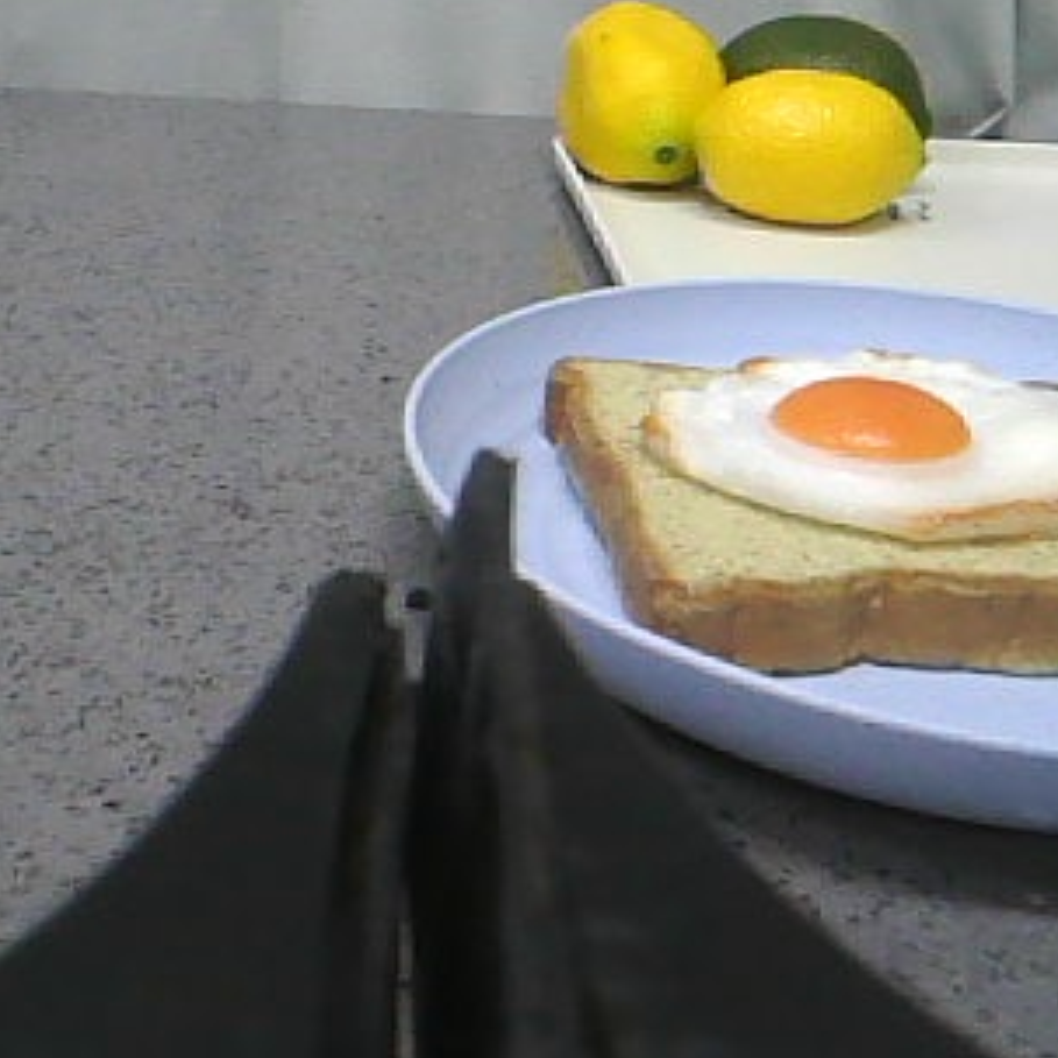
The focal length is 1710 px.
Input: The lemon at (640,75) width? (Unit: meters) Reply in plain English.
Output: 0.056 metres, roughly.
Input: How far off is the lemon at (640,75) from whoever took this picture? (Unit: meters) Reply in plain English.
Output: I'd estimate 0.635 metres.
